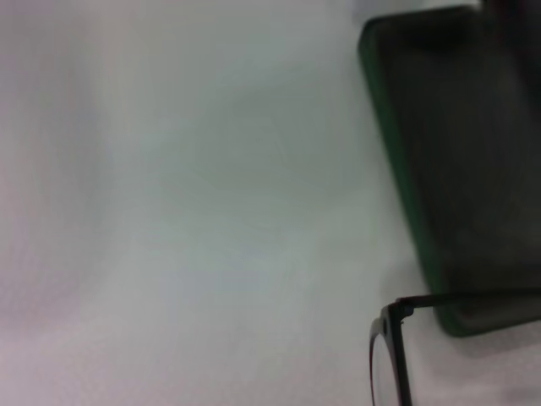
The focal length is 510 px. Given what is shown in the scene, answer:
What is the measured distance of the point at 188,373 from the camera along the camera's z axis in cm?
22.8

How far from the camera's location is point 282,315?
0.24 meters

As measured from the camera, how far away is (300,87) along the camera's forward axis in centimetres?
26.7

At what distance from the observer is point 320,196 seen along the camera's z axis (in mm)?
253

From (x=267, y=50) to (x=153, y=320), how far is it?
149mm

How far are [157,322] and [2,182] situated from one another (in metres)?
0.10

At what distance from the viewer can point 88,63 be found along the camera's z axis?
264 millimetres

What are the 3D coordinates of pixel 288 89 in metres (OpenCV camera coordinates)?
(0.006, -0.060, 0.267)

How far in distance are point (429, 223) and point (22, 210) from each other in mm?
193

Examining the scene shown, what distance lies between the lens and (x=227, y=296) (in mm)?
236

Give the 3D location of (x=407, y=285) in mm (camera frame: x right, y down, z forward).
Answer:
(63, 39, 249)

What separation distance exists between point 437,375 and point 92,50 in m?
0.23

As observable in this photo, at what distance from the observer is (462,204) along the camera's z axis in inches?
9.95

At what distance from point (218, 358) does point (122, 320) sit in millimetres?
46

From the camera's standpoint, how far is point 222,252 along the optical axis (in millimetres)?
241

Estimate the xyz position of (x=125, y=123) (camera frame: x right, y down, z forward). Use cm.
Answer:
(-7.5, -4.1, 25.6)

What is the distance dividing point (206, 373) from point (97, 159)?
11.4cm

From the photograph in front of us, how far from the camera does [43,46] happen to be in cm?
26.5
